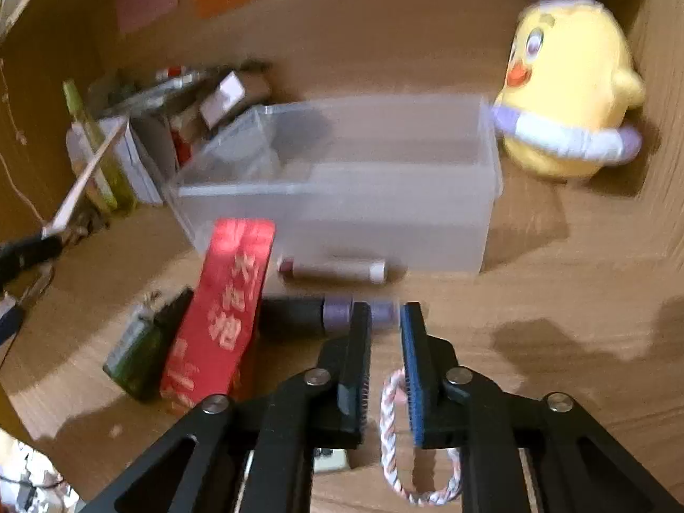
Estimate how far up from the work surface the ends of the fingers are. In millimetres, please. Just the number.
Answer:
66
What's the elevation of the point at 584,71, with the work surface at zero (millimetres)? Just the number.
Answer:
121
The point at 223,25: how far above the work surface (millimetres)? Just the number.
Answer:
191
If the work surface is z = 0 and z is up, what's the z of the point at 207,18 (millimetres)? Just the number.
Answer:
210
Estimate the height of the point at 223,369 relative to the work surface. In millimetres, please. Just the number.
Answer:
34
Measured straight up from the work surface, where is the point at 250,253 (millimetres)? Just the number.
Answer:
59
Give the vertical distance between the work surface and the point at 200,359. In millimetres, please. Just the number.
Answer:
35
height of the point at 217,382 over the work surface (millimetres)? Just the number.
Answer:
32
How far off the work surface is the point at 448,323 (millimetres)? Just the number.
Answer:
0
